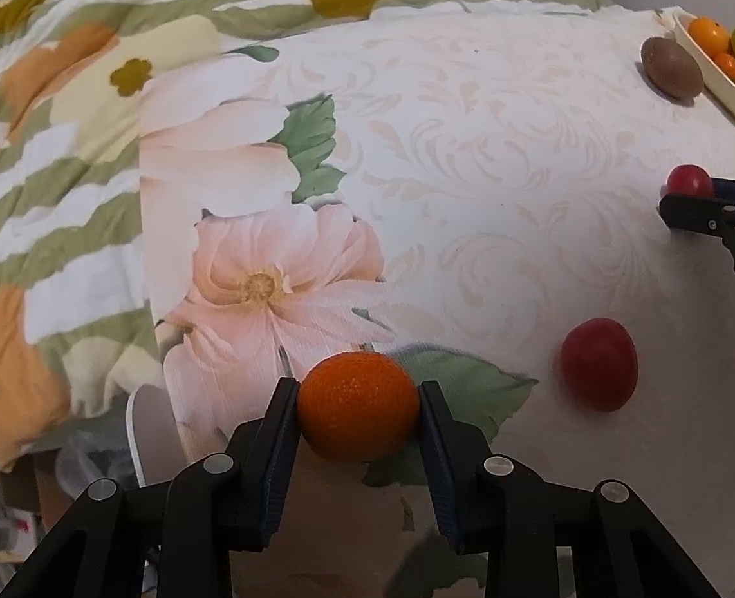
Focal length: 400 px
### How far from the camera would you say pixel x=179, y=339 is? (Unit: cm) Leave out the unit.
13.4

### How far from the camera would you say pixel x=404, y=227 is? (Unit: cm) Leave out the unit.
15.9

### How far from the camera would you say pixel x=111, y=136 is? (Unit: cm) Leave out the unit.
41.4

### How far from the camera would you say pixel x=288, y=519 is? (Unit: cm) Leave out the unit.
11.7

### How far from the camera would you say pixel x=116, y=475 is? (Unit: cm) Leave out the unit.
39.4

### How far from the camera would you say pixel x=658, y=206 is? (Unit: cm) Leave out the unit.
17.1

